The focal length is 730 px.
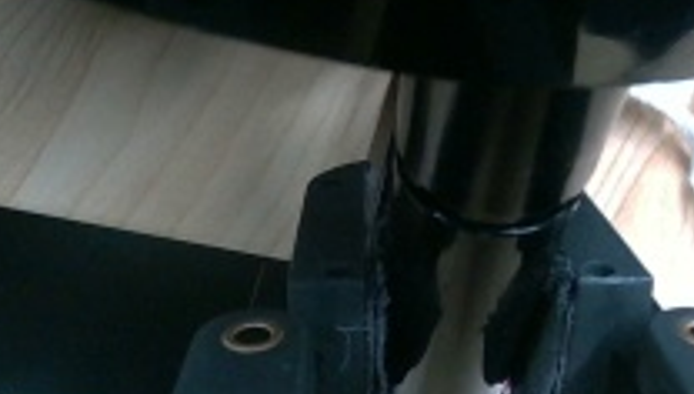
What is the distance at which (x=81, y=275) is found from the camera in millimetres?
121

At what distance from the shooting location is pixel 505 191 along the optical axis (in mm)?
69

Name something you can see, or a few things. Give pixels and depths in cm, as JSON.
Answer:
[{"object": "glossy black post", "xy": [475, 282], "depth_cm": 7.8}]

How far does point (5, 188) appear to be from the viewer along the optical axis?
0.521 ft

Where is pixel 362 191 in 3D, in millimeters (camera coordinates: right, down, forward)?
(2, -1, 97)

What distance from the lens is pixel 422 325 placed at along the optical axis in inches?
3.28

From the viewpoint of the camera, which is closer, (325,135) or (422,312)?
(422,312)

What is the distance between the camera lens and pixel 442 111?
6.6 cm

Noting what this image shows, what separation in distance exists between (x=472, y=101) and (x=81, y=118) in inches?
5.10

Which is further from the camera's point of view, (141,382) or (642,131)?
(642,131)

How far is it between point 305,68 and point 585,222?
4.19 inches

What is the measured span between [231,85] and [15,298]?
79 millimetres

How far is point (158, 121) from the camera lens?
17.0cm

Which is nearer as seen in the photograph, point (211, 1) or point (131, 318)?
point (211, 1)

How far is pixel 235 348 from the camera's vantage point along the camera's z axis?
0.073m

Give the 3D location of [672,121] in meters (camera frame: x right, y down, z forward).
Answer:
(0.078, -0.018, 0.170)

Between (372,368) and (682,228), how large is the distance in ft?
0.322

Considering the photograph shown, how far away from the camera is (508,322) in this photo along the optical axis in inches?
3.25
